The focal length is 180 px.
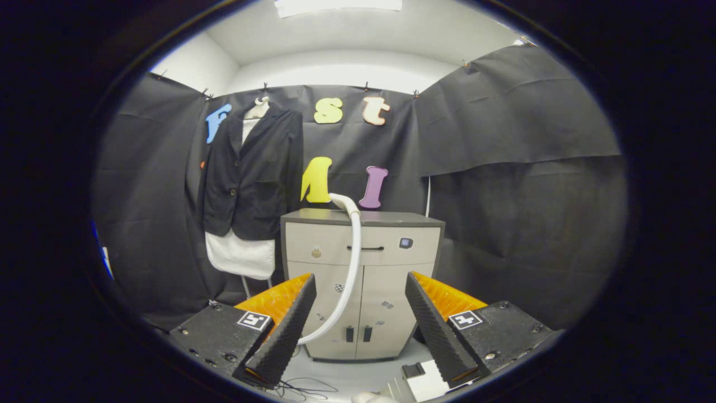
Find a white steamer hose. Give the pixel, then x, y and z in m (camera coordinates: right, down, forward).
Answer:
(356, 252), at (-0.016, 0.121, 0.429)

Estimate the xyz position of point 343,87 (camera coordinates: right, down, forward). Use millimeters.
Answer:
(-138, -1020, 1056)

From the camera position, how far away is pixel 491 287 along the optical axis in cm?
59.7

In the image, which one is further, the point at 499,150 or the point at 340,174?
the point at 340,174

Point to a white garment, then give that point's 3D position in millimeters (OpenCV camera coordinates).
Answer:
(240, 254), at (-457, 198, 558)

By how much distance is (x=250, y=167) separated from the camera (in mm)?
569

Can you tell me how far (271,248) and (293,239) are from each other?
14.6 centimetres

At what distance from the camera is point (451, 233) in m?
0.93

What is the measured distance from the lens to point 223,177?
1.780ft

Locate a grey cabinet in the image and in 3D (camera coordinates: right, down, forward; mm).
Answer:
(385,246), at (71, 132, 547)

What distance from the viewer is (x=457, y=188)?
87.2 centimetres

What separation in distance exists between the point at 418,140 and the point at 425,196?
0.44 m

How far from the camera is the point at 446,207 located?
969 mm

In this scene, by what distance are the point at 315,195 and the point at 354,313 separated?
76.5cm

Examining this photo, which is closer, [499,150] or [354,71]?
[499,150]

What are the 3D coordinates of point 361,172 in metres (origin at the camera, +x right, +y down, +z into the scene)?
(-0.006, -0.262, 1.131)

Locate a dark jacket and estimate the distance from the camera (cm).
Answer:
(254, 174), 57.0 cm

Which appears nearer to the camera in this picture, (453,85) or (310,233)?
(310,233)

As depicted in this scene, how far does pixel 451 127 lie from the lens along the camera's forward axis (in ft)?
2.64

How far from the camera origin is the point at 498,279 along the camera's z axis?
0.57m

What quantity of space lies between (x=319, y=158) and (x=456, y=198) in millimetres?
827
